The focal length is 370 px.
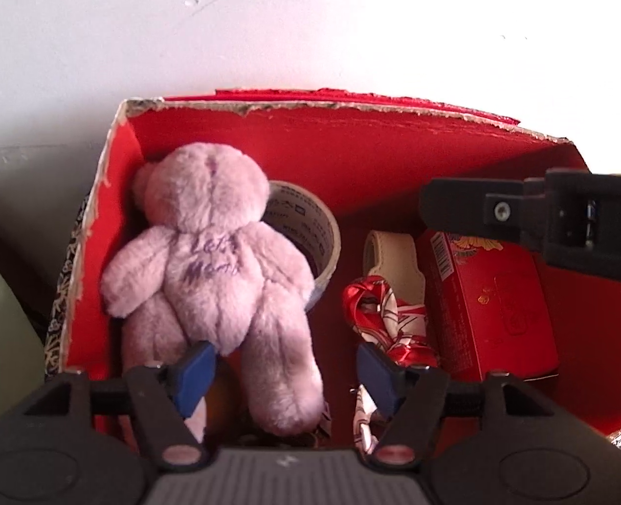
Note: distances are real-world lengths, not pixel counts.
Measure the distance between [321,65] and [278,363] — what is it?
7.75 inches

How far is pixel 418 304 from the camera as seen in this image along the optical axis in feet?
0.790

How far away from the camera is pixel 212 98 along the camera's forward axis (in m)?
0.179

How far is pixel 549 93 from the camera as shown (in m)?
0.237

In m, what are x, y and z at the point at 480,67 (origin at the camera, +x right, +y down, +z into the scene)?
(0.131, -0.140, 0.224)

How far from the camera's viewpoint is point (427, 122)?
0.638 ft

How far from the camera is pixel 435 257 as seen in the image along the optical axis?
0.852 feet

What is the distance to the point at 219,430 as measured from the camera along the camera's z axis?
181 millimetres

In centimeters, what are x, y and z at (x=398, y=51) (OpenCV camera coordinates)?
(6.3, -14.0, 21.8)

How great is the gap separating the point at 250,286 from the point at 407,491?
5.15 inches

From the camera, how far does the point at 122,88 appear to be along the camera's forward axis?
0.226 m

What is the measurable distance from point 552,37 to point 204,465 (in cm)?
31.8

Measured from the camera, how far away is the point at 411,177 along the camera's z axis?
238 millimetres

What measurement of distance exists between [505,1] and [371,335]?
0.804ft

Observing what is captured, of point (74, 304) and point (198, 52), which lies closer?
point (74, 304)

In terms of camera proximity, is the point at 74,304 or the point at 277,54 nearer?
the point at 74,304

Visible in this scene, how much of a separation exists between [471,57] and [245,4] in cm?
16.3

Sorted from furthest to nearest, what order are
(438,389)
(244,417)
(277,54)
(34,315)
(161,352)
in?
(34,315) > (277,54) > (244,417) > (161,352) > (438,389)

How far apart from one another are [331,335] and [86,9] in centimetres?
28.0

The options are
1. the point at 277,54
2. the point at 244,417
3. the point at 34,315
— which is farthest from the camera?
the point at 34,315

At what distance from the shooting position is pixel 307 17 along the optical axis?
19.5 cm

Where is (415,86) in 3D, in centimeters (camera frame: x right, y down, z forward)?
(8.1, -12.6, 24.4)
